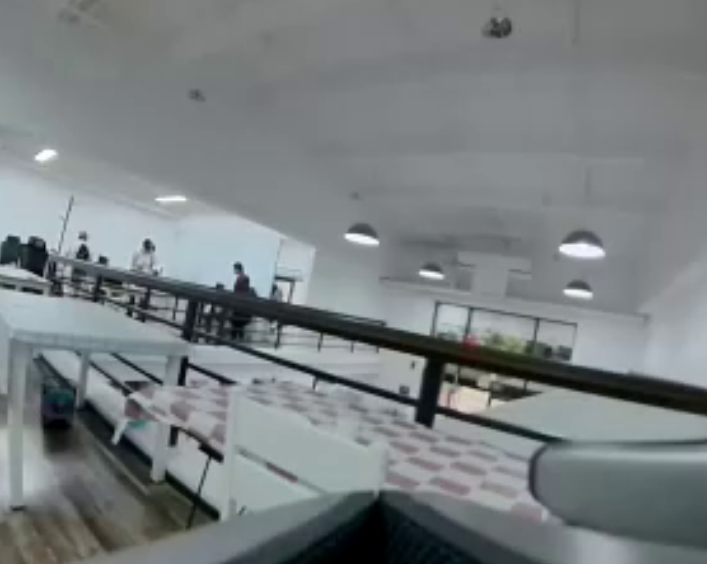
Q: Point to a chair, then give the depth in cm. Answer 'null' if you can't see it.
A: (301,461), 63.1 centimetres
